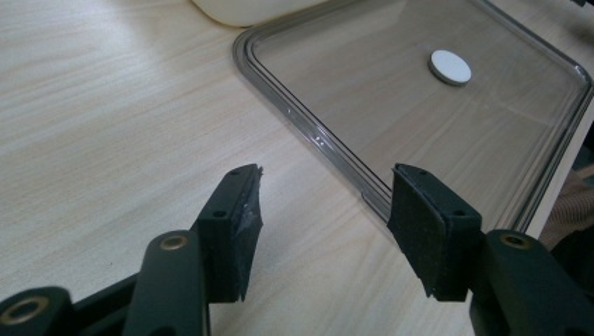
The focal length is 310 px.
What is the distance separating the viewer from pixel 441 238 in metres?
0.072

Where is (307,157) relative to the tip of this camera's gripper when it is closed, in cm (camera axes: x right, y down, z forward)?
(-0.4, -1.3, 5.6)

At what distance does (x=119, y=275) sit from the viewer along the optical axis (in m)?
0.119

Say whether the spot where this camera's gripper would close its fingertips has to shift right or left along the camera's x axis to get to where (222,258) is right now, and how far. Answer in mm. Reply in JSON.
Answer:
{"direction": "left", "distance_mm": 28}

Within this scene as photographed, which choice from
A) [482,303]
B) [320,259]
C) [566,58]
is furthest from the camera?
[566,58]

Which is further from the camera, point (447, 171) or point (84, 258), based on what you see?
point (447, 171)

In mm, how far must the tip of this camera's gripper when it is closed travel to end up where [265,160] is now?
56

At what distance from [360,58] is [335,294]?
0.557 ft

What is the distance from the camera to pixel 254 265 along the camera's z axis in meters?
0.133

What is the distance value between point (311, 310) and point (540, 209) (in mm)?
173

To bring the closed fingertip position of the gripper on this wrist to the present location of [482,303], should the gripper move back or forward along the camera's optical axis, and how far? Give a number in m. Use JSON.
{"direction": "back", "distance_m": 0.046}

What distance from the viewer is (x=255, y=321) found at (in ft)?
0.401

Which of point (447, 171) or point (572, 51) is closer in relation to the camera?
point (447, 171)

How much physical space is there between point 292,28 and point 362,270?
0.174 metres

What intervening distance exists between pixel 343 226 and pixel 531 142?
0.603ft

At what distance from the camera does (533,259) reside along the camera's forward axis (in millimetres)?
61

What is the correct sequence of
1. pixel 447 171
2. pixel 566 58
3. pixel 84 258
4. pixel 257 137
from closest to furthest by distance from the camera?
pixel 84 258 < pixel 257 137 < pixel 447 171 < pixel 566 58

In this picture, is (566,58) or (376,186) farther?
(566,58)

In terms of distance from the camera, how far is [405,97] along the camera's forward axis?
8.61 inches

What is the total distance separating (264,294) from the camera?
5.05 inches

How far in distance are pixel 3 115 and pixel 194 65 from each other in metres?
0.092

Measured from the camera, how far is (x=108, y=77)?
162mm

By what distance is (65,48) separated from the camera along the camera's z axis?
0.164 m

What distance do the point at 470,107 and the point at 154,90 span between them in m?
0.223

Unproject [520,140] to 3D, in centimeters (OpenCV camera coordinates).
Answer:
(17.1, -2.1, 23.1)

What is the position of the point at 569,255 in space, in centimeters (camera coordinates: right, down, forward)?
(24.2, 7.8, 26.9)

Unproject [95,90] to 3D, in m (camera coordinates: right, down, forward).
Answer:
(-0.104, -0.040, 0.156)
